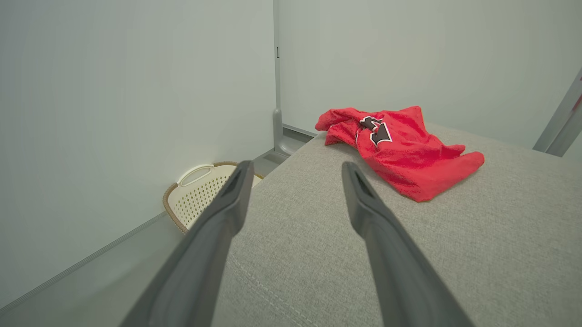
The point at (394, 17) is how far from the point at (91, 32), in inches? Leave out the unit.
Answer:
30.6
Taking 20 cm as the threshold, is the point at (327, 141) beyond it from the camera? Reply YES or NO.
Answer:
YES
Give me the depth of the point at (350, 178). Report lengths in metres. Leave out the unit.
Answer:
0.092
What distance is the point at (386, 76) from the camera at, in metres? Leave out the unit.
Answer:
0.770
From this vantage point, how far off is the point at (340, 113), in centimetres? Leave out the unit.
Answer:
39.2
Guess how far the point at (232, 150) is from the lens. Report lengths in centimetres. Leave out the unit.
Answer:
74.8
